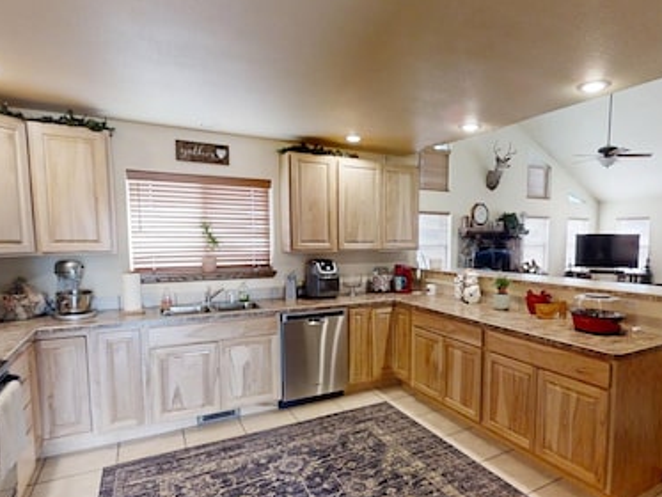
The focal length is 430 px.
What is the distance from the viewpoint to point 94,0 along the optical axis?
6.70 feet

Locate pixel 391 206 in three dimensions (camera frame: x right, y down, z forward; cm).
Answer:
(69, -44, 461)

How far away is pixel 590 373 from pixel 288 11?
238 centimetres

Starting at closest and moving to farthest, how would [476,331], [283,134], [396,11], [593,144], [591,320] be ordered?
[396,11] < [591,320] < [476,331] < [283,134] < [593,144]

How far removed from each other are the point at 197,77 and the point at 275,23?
0.93m

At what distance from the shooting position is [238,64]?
264 cm

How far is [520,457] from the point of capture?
2.73 meters

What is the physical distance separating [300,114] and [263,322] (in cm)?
174

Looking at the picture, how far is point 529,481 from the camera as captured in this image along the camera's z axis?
245 cm

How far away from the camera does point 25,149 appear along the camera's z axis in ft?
11.2

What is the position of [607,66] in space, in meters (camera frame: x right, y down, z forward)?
(1.59, -1.04, 2.28)

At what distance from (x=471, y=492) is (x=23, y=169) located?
3.69 meters

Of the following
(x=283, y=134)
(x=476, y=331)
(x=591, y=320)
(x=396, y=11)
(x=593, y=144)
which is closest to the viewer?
(x=396, y=11)

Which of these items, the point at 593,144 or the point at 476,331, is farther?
the point at 593,144

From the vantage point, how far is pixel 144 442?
11.3 ft

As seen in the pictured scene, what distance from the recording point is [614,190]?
954cm

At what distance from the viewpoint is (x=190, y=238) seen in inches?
164

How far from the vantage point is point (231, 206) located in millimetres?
4296

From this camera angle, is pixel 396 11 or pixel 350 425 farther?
pixel 350 425

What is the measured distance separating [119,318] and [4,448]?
1.44 meters

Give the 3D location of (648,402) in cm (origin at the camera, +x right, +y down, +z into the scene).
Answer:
(187, 90, 218)

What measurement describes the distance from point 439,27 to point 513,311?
2.28 meters

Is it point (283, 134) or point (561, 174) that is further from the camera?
point (561, 174)
